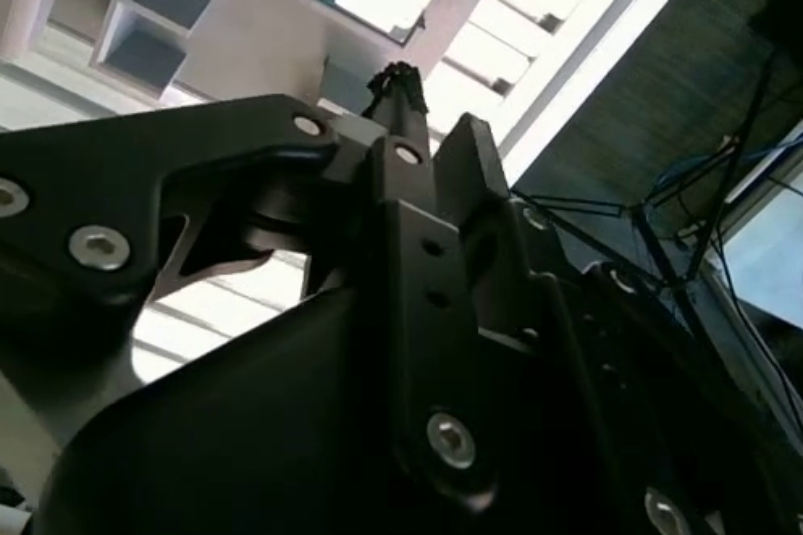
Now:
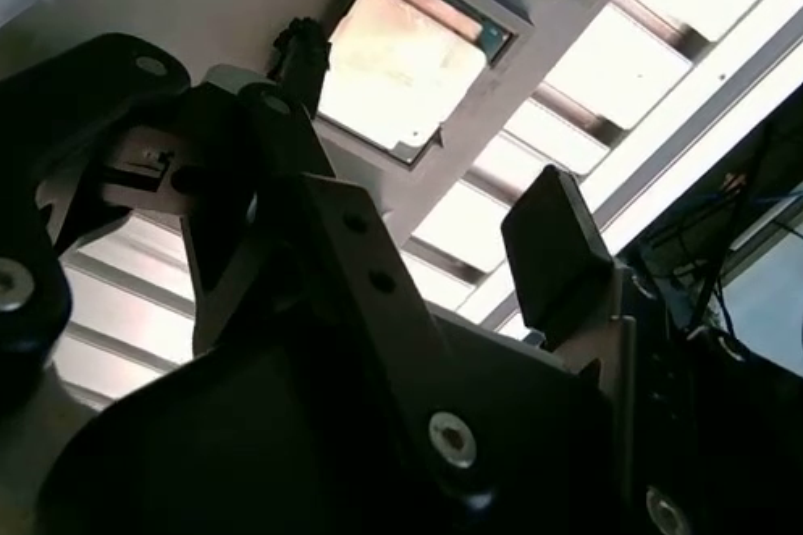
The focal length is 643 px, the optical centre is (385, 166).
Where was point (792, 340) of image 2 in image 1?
[794, 293]
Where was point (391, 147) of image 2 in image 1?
[389, 31]
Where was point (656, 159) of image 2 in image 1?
[587, 42]
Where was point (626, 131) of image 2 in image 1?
[561, 21]
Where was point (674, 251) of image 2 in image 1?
[677, 213]
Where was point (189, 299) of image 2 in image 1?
hidden
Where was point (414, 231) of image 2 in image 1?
hidden
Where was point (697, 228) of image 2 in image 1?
[696, 188]
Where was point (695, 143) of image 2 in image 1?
[614, 28]
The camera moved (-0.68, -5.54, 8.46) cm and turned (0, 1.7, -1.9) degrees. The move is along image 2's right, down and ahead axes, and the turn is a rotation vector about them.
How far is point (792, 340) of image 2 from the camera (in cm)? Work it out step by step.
Same point in image 1: (794, 293)
Lens distortion: small
Corrected for the turn = (794, 293) rotated by (0, -1.7, 1.9) degrees = (763, 304)
Shift in y = 304 - 340 = -36 px
Pixels from centre = 304 - 166 = 138 px
Depth = (focal length × move down - pixels from centre × move ahead) / shift = (643 × (-5.54) - 138 × 8.46) / (-36) = (-3562.22 - 1167.48) / (-36) = -4729.7 / (-36) = 131.4 cm
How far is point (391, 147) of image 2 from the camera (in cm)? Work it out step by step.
Same point in image 1: (389, 31)
Lens distortion: small
Corrected for the turn = (389, 31) rotated by (0, -1.7, 1.9) degrees = (374, 31)
Shift in y = 31 - 147 = -116 px
Pixels from centre = 31 - 166 = -135 px
Depth = (focal length × move down - pixels from centre × move ahead) / shift = (643 × (-5.54) - (-135) × 8.46) / (-116) = (-3562.22 - (-1142.1)) / (-116) = -2420.12 / (-116) = 20.9 cm
